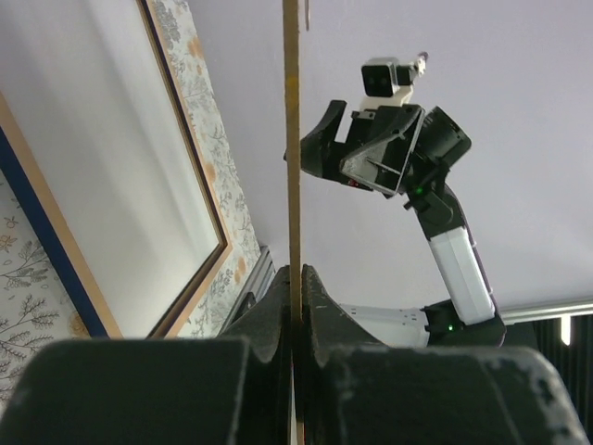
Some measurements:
Depth of pixel (60, 74) from the viewer?
Answer: 36.3 centimeters
Is pixel (369, 291) less than 40 centimeters away from where the picture was taken?
Answer: no
How far off is pixel (183, 45) from whoever took this picture?
Answer: 66.8 centimeters
Roughly how much farther back than pixel (105, 187) is pixel (435, 295)?
Answer: 54.3 centimeters
Which is closer to the camera if you compare pixel (59, 60) and pixel (223, 308)?
Answer: pixel (59, 60)
From pixel (105, 187), how far is pixel (369, 291)?
Answer: 71.7 centimeters
How far off is pixel (183, 45) from pixel (59, 60)?
Answer: 34.6 centimeters
